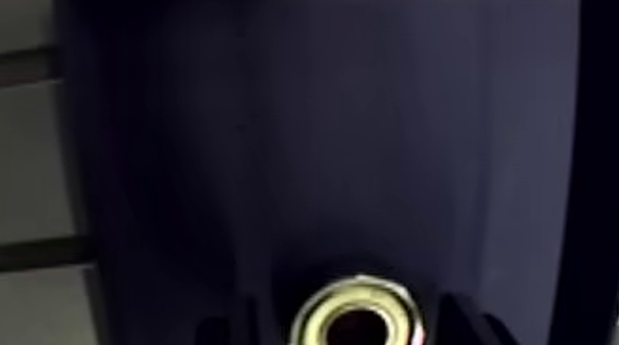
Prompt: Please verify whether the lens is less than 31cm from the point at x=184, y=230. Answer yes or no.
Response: Yes

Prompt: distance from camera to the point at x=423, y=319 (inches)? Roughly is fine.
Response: The point at x=423, y=319 sits about 7in away.

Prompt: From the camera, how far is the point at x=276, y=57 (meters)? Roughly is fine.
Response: Roughly 0.16m from the viewpoint.

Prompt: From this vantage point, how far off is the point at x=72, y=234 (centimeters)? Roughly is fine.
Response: Close to 18cm.

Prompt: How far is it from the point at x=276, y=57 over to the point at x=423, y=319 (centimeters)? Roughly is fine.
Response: I get 8cm.

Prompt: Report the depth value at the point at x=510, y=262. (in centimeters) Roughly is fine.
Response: Looks like 19cm.

